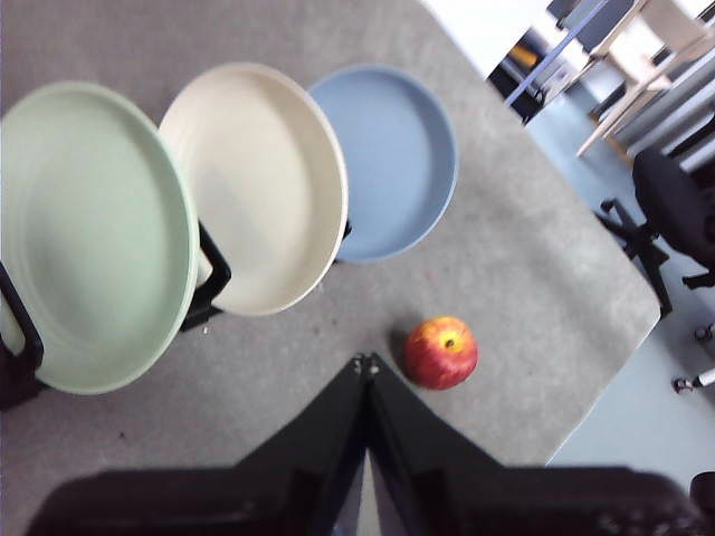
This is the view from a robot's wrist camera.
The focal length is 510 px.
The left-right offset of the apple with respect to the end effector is 7.3 centimetres to the right.
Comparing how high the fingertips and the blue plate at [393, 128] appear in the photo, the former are lower.
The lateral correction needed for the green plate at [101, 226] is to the left.
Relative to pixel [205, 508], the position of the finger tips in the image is higher.
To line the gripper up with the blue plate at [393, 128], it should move 2.8 centimetres to the right and 2.6 centimetres up.
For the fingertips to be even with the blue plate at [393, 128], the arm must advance 40.6 centimetres.
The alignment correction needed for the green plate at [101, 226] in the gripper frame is 18.1 centimetres to the left and 2.3 centimetres down.
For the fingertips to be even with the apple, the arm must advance 32.1 centimetres.
